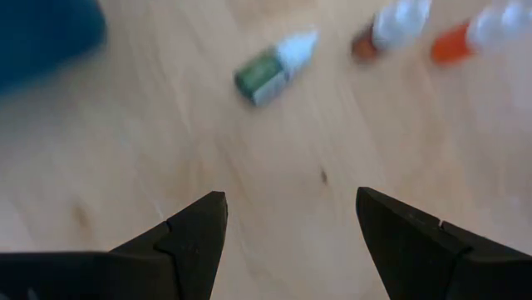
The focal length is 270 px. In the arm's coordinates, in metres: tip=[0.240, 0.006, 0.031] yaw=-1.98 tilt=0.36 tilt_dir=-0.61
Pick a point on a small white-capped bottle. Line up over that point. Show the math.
Small white-capped bottle: pixel (503, 20)
Spot straight below the gripper: (282, 185)
Gap right in the picture ~ 0.098 m
Gap up in the picture ~ 0.080 m
Picture right, in the arm's axes = (cos(yaw), sin(yaw)) = (cos(-1.98), sin(-1.98)) = (-0.398, -0.917)
Picture up, in the arm's axes = (-sin(yaw), cos(yaw)) = (0.917, -0.398)
Move = gap right * picture right + gap up * picture up = 0.098 * (-0.398, -0.917) + 0.080 * (0.917, -0.398) = (0.034, -0.122) m
Goal = tip + move = (0.240, 0.006) + (0.034, -0.122) = (0.274, -0.116) m
Distance to move = sqrt(0.034**2 + (-0.122)**2) = 0.127 m
Already lined up (within 0.02 m)? 0.127 >= 0.02, so no
